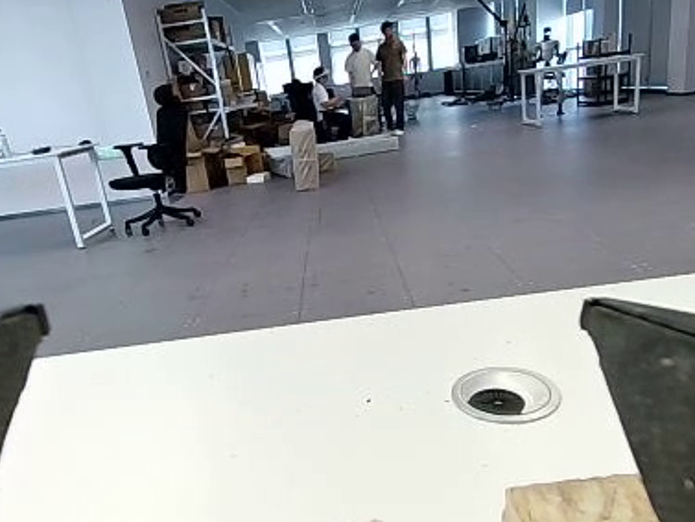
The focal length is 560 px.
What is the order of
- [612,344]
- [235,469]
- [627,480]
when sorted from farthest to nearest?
[235,469] → [627,480] → [612,344]

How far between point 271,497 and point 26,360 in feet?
0.718

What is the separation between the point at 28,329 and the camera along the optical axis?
9.0 cm

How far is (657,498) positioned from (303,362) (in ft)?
1.203

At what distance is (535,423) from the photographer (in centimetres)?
31.1

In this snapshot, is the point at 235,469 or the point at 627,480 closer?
the point at 627,480

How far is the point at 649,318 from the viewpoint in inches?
3.00

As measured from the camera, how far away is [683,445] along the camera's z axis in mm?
69

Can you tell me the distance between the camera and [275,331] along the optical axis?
0.503 metres

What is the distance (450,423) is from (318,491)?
0.298 feet

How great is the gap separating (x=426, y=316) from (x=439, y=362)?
0.300 feet

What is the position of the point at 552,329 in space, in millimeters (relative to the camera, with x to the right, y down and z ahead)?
(160, 53, 429)

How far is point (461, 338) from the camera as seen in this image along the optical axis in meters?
0.432

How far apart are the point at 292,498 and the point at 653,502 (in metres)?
0.230

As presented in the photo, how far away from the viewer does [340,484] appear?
11.13 inches

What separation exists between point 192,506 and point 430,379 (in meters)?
0.175

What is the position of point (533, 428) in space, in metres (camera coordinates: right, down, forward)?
(0.106, 0.095, 0.308)

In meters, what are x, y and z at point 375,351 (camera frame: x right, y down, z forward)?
(0.022, 0.071, 0.431)

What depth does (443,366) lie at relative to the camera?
1.297ft

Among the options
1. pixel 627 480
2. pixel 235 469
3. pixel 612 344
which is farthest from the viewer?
pixel 235 469

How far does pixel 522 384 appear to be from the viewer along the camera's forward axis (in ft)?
1.161

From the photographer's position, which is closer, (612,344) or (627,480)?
(612,344)
